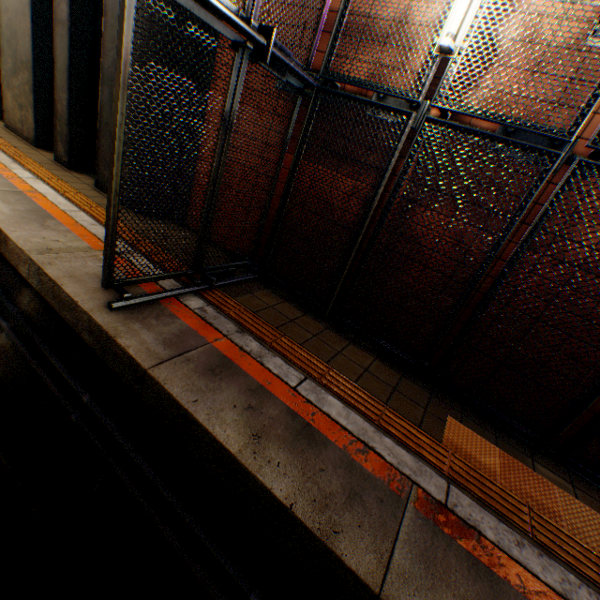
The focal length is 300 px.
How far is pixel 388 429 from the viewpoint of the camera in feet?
8.43

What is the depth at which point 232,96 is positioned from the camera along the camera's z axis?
2842mm

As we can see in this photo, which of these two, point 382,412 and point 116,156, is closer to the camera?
point 116,156

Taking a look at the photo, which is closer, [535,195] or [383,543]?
[383,543]

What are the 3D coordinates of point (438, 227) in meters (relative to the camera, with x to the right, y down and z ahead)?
(1.49, -0.78, 3.22)

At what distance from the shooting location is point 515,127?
251 centimetres

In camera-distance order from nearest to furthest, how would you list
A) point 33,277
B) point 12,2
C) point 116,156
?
point 116,156 < point 33,277 < point 12,2

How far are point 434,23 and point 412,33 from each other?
0.60 ft

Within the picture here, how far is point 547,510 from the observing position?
2.40 m

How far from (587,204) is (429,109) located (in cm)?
166

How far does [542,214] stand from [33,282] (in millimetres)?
4935

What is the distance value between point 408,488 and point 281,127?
3859 mm

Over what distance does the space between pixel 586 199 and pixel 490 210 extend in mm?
746

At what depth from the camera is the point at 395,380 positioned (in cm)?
330

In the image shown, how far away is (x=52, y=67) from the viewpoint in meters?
6.00

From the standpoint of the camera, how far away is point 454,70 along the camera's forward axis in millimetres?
2664

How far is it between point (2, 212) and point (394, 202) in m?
4.60

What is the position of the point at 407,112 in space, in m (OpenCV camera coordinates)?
(1.04, -1.82, 2.91)

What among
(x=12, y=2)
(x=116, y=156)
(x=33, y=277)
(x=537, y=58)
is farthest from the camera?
(x=12, y=2)

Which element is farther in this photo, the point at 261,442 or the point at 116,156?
the point at 116,156

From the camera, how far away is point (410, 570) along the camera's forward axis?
1.69 m

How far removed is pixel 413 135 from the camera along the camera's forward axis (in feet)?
10.4

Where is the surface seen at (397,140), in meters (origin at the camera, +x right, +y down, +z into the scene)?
(0.98, -1.61, 3.03)
